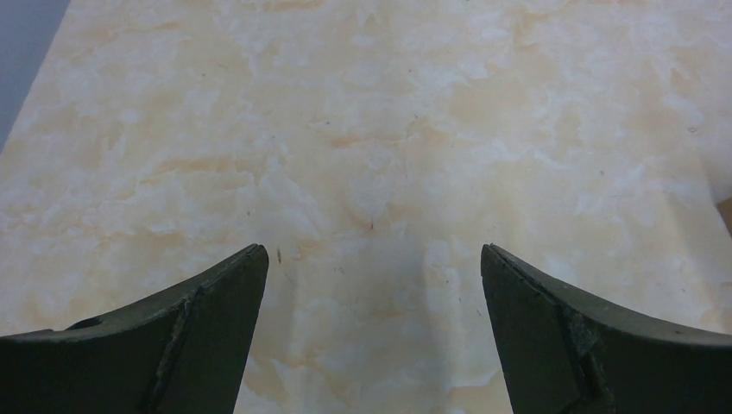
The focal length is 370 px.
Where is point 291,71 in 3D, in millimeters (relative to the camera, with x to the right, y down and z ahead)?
(-57, -96, 263)

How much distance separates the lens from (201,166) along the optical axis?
0.24m

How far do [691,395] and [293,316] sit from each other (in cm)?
17.5

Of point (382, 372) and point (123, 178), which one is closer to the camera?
point (382, 372)

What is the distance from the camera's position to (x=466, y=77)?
0.817 ft

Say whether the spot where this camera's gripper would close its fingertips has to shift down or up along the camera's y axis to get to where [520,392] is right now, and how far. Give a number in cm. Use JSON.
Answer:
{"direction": "down", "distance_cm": 3.4}

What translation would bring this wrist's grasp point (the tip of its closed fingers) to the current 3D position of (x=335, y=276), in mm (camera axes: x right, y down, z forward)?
(-20, 19, 57)

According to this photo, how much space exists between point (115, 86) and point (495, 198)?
0.917ft

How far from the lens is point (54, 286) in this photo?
21.8 centimetres

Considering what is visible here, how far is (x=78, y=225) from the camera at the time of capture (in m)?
0.23

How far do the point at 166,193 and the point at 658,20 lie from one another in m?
0.35

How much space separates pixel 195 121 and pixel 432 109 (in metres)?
0.16

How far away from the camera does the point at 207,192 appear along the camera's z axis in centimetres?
23.3

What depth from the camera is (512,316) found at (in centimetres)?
11.2

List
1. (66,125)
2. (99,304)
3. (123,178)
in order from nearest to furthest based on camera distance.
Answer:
(99,304), (123,178), (66,125)

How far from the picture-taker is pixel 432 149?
0.23 metres

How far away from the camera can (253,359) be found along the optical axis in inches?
7.63

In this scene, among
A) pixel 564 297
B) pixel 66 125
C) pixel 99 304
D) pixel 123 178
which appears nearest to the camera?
pixel 564 297

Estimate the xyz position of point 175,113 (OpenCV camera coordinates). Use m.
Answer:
(-0.137, -0.065, 0.258)

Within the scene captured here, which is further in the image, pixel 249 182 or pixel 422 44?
pixel 422 44

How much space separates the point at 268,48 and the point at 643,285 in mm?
280

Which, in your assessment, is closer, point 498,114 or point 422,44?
point 498,114

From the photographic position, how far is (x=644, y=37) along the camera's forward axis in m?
0.25

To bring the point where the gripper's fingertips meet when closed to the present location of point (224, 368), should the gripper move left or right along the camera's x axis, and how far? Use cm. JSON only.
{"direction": "left", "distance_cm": 4.3}

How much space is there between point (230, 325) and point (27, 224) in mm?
218

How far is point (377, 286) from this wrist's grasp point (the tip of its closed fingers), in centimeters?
5.9

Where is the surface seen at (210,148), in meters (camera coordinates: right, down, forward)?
(-0.107, -0.038, 0.245)
